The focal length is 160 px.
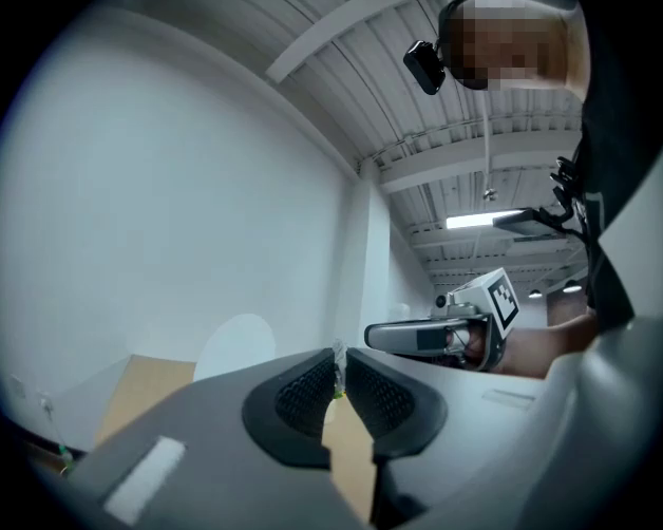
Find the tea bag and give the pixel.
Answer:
(341, 365)

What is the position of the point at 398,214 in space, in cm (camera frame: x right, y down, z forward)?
(108.5, -81.5, 240.9)

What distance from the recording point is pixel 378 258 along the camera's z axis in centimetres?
139.6

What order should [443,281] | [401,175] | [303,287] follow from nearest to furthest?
1. [303,287]
2. [401,175]
3. [443,281]

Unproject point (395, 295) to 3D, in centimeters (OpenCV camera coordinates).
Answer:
(93.4, 44.1, 221.6)

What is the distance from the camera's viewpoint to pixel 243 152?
0.765m

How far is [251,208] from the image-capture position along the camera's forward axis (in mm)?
825

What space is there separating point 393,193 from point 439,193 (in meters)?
0.644

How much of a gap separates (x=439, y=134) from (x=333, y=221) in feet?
4.574

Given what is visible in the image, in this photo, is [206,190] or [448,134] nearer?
[206,190]

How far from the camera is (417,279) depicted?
3101mm

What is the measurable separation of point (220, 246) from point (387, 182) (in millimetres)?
1622

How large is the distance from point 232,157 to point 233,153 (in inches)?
1.28

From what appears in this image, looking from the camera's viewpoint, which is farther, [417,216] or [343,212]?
[417,216]

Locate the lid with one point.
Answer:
[238,341]

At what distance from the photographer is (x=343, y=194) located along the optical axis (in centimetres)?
145.1

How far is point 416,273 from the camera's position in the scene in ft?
10.086

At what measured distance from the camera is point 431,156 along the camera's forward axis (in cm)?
125.0

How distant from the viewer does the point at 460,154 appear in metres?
1.049
